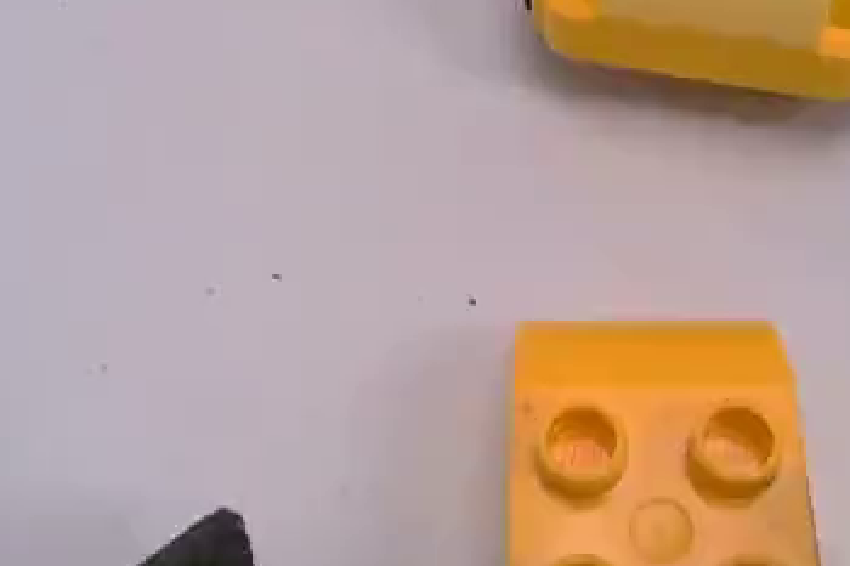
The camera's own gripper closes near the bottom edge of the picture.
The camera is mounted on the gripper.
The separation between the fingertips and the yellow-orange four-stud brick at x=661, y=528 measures 1 cm.
